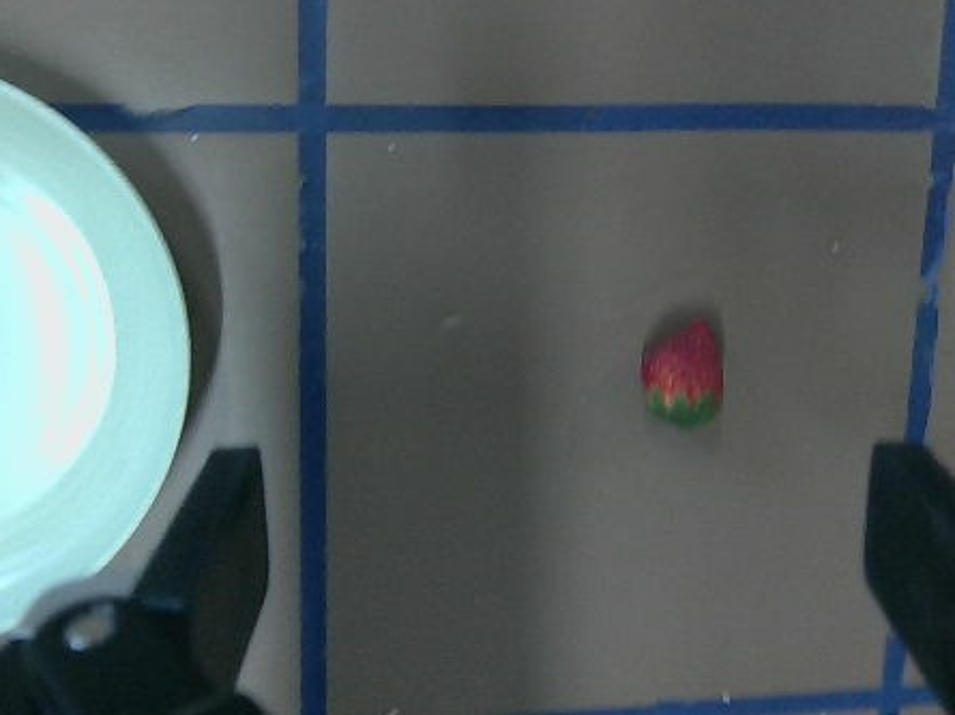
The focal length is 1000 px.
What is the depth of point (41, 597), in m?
0.345
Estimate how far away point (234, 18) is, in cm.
34.1
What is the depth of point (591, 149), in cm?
36.5
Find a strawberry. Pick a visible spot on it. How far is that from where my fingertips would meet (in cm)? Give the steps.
Where the fingertips would meet: pixel (564, 472), depth ≈ 15.9 cm
Strawberry: pixel (681, 370), depth ≈ 36.0 cm
Ahead = object depth - fingertip depth = 36.0 - 15.9 = 20.1 cm
Right of the fingertips ≈ 5.6 cm
Down from the fingertips ≈ 1.2 cm
Distance = √(ahead² + right² + down²) = √(20.1² + 5.6² + 1.2²) = 20.9 cm
